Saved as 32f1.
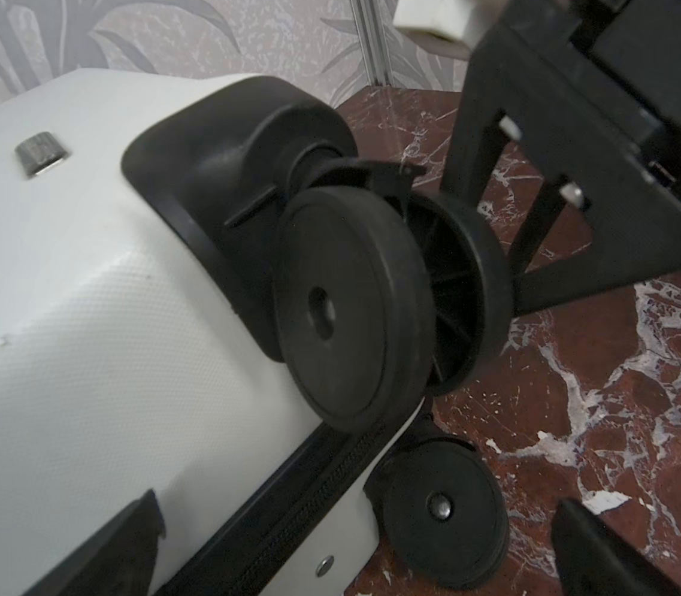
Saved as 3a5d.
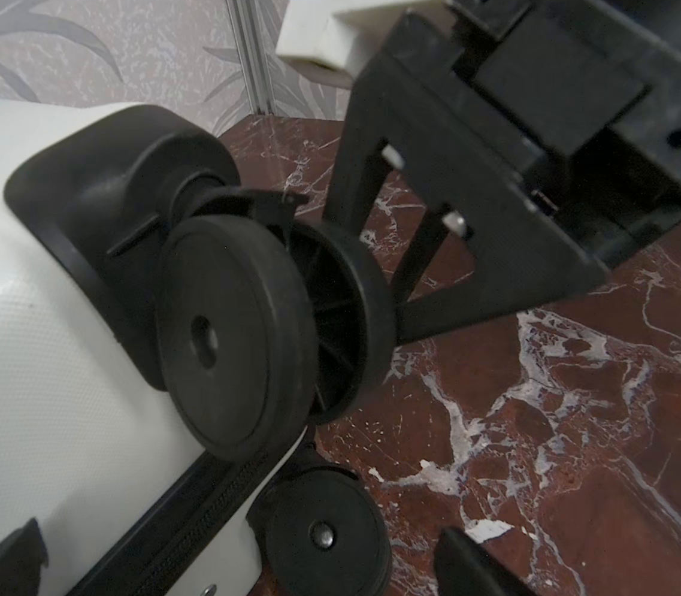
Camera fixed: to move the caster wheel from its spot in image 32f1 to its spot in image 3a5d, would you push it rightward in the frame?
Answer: no
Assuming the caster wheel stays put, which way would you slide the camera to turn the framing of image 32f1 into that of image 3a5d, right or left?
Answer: right
